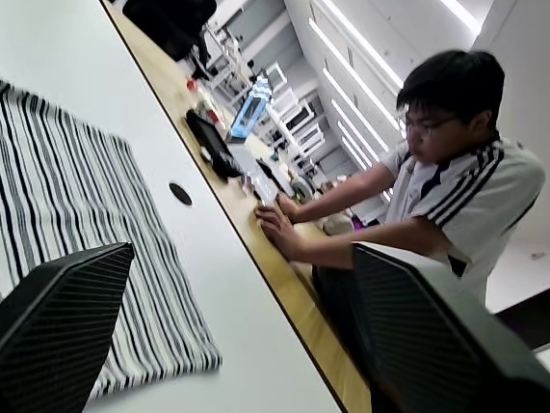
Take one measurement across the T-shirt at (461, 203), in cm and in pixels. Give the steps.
Real size ≈ 39.6 cm
Edge pixels: (386, 166), (512, 229)
Size in pixels = √((512 - 386)² + (229 - 166)²) = 141 px
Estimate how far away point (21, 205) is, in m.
0.221
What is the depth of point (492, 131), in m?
0.750
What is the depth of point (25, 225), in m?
0.214
